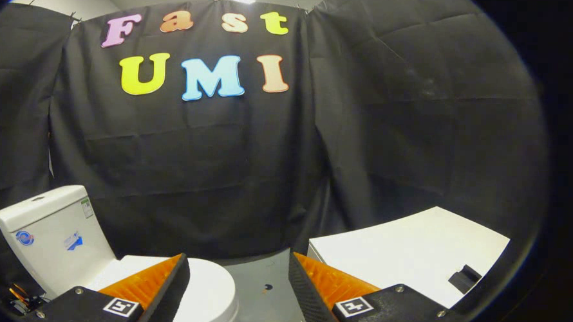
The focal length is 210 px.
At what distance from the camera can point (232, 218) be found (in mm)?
1094

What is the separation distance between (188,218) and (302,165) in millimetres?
716

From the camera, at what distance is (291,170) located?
1185mm

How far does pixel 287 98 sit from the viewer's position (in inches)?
45.37

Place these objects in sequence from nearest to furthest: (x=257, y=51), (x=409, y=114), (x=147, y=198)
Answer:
1. (x=409, y=114)
2. (x=147, y=198)
3. (x=257, y=51)

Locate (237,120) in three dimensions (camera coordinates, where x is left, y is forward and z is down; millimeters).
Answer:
(255, 1080, -250)

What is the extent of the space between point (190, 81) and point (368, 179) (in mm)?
1074

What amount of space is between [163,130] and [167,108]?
147mm

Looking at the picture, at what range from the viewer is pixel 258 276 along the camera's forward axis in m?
0.839

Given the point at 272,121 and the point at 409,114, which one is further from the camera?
the point at 272,121

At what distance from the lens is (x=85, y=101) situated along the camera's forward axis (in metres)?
0.755

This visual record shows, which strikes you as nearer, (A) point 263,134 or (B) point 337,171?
(B) point 337,171

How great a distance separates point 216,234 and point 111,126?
3.094 ft

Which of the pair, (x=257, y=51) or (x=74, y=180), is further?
(x=257, y=51)

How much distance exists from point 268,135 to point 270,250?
789mm

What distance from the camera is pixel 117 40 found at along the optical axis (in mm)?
823

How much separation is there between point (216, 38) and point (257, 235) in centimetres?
140.9

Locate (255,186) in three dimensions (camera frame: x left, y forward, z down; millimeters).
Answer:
(167, 1124, 160)

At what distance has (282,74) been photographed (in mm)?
1152

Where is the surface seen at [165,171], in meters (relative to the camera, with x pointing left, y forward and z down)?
(0.628, 0.970, 0.058)

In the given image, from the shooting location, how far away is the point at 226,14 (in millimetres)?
1067

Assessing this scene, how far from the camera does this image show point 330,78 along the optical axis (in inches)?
40.47

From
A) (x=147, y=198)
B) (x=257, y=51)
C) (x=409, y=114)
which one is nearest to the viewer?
(x=409, y=114)
